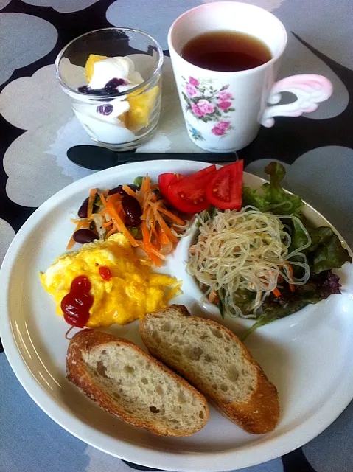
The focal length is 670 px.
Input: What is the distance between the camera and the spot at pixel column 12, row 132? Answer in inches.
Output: ~21.7 inches
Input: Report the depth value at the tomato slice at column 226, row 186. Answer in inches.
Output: ~18.4 inches
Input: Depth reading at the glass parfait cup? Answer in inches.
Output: ~19.2 inches
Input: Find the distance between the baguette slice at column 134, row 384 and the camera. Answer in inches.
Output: ~16.5 inches
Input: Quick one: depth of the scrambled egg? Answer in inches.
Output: ~17.6 inches
